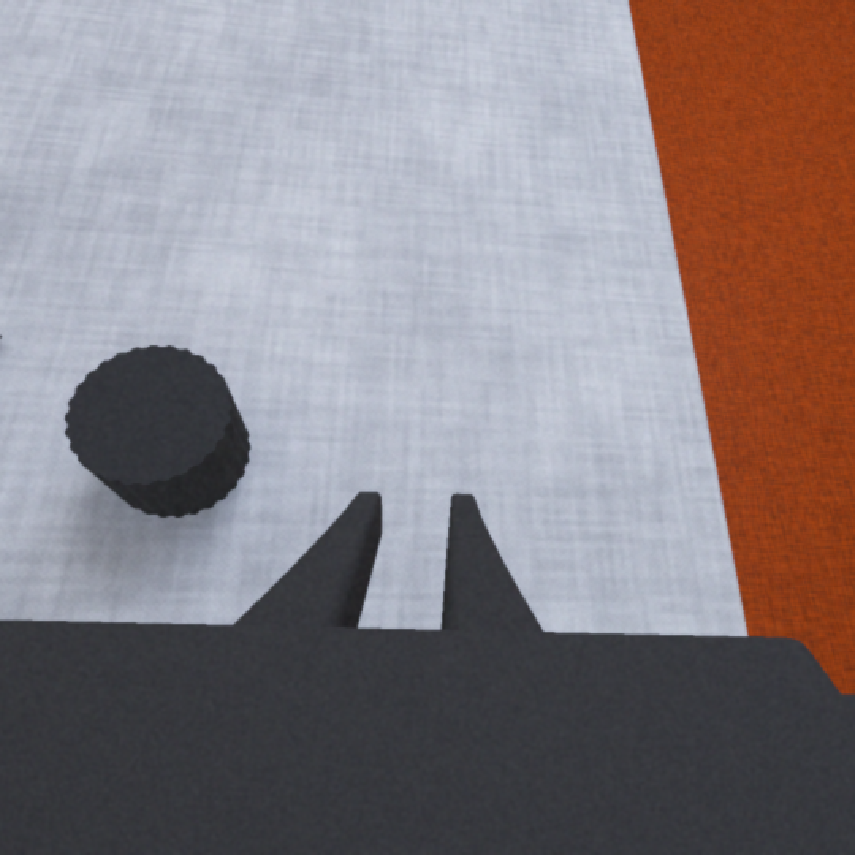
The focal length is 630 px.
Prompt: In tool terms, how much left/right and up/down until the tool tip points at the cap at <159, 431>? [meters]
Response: 0.069 m left, 0.003 m up.

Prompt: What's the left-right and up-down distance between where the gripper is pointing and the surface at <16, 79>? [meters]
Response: 0.162 m left, 0.099 m up.

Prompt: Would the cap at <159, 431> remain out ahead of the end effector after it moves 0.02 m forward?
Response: Yes.

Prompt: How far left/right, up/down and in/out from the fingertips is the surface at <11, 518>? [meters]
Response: 0.116 m left, 0.024 m down, 0.041 m forward.

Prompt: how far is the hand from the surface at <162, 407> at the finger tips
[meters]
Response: 0.081 m.

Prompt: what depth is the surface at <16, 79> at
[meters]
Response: 0.238 m.

